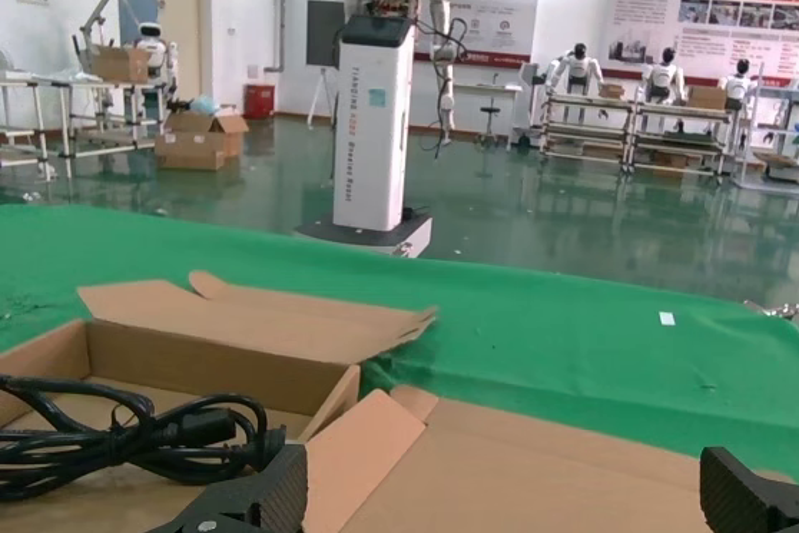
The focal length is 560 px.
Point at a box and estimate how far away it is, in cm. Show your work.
Pixel: (116, 65)
Opposite edges: (119, 82), (121, 47)
Apparent size = sqrt((121 - 119)^2 + (82 - 47)^2) = 35 px
Physical size ≈ 28.8 cm
Distance from the camera = focal length * physical size / apparent size = 560 * 28.8 / 35 = 460.8 cm
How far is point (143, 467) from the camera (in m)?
0.37
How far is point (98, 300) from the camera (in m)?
0.54
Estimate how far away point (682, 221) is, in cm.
422.8
